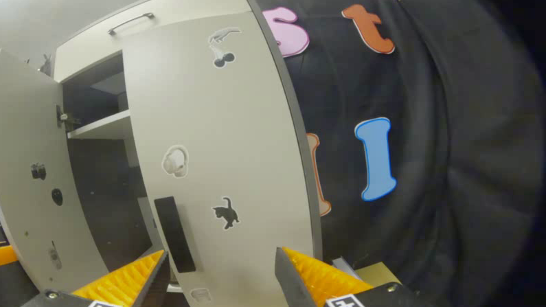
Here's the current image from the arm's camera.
In the actual world, the grey shoe cabinet at (161, 23) is how far from the point at (298, 53)? -> About 0.449 metres.
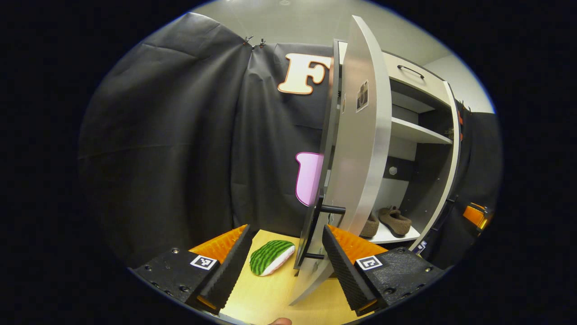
In the actual world, the point at (185, 233) is how far from the point at (174, 220)? -> About 0.084 metres.
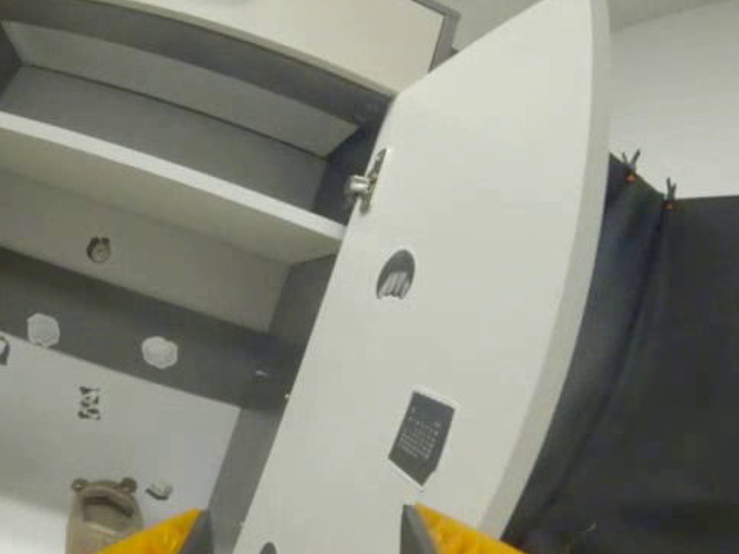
In the actual world, the white shoe cabinet at (0, 208) is how far from the point at (377, 215)? -> About 0.542 metres.
